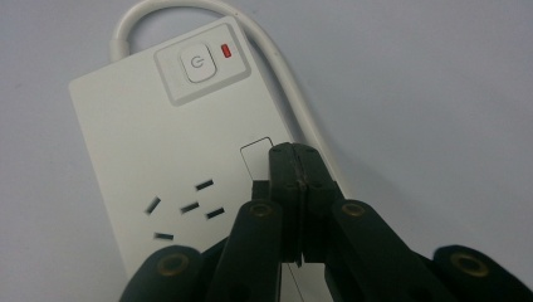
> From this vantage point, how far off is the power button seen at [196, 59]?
12 cm.
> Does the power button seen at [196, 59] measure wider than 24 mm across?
Nope.
